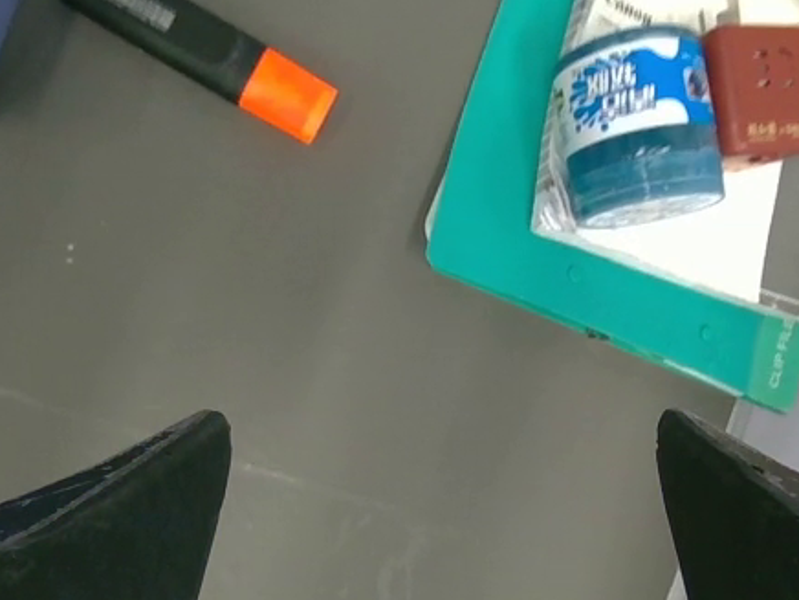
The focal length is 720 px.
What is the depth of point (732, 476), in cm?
11.1
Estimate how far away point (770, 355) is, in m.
0.397
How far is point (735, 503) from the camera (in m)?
0.110
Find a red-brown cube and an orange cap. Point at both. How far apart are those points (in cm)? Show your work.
Red-brown cube: at (763, 90), depth ≈ 31.4 cm
Orange cap: at (288, 96), depth ≈ 29.0 cm
Gap in the image plane ≈ 20.3 cm
Depth gap = 31.4 − 29.0 = 2.4 cm
Straight-line distance = √(gap in the image plane² + depth gap²) = √(20.3² + 2.4²) = 20.4 cm
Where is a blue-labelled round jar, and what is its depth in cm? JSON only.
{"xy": [634, 103], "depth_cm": 28.6}
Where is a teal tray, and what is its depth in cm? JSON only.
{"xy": [644, 344], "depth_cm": 36.3}
